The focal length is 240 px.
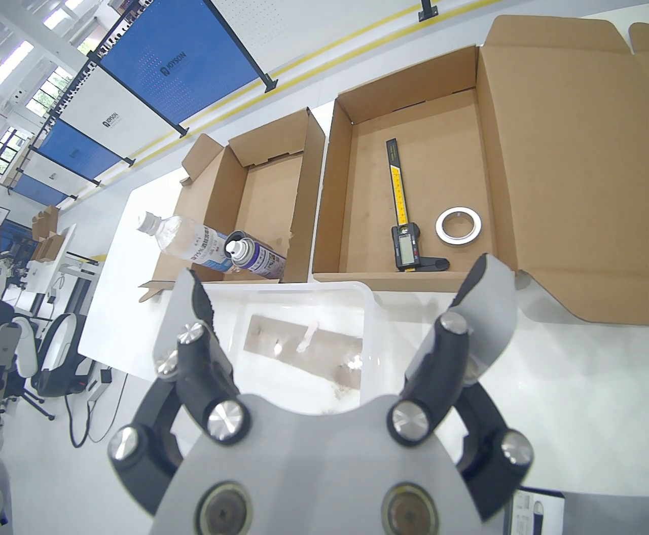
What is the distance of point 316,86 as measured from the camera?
6.297 ft

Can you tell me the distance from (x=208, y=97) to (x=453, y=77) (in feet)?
9.863

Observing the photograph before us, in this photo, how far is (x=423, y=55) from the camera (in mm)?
1477

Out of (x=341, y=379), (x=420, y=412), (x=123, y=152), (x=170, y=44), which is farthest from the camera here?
(x=123, y=152)

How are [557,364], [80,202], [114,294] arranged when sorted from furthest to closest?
[80,202] > [114,294] > [557,364]

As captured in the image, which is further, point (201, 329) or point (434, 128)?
point (434, 128)

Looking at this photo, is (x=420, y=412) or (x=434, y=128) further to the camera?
(x=434, y=128)

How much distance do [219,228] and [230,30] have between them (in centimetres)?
238.7

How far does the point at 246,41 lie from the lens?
1.985 m

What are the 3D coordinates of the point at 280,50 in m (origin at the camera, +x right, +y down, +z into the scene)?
(-0.385, -1.815, 2.039)

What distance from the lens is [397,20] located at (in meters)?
1.700

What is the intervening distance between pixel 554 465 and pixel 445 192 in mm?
309

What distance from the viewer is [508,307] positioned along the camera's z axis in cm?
8.2

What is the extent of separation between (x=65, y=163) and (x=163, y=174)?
8.999 feet

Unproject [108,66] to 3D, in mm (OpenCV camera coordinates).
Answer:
(-2210, -1964, 2230)

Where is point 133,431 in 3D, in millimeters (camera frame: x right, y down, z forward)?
(-53, 48, 62)

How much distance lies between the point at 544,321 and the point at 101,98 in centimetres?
421.7

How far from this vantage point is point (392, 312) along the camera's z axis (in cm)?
30.7

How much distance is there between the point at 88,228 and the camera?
377.0cm

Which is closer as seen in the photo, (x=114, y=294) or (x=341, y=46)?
(x=114, y=294)

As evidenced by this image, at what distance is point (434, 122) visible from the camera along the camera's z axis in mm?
367

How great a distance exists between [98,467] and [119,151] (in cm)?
402.3

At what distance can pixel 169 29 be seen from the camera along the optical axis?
190.3 centimetres
